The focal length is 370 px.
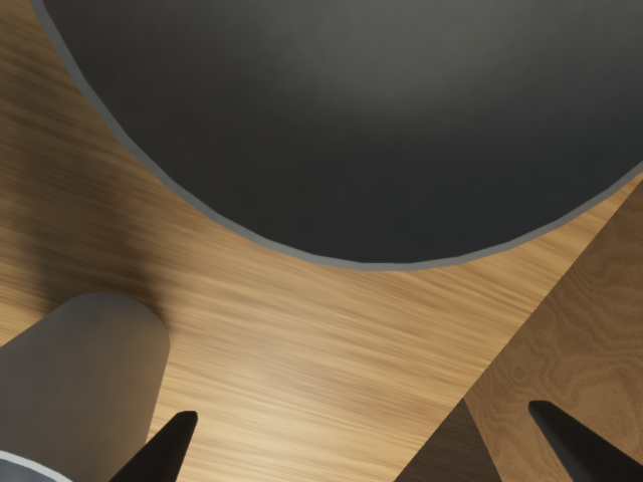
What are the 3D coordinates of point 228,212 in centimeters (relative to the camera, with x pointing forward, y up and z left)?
(11.3, 0.9, 2.8)

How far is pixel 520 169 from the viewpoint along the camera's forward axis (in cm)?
12.4

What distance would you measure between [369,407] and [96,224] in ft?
0.520

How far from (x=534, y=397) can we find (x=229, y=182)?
59.5 centimetres

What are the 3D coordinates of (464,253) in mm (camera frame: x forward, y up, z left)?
(120, -4, -46)

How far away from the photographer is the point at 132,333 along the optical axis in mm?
148

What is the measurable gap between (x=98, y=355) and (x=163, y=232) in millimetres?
51

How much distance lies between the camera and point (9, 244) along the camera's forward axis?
152 mm

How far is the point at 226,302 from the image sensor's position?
0.168 metres

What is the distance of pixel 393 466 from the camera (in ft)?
0.728

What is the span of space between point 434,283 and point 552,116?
7.9 centimetres

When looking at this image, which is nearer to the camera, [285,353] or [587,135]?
[587,135]

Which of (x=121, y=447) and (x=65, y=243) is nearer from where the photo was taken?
(x=121, y=447)

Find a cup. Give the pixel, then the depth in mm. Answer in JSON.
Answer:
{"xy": [80, 390], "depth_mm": 115}

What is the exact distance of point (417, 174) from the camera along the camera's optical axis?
0.131m

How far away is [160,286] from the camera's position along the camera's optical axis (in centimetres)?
16.3

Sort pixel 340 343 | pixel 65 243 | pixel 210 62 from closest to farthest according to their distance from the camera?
pixel 210 62 < pixel 65 243 < pixel 340 343

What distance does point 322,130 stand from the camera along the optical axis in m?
0.129
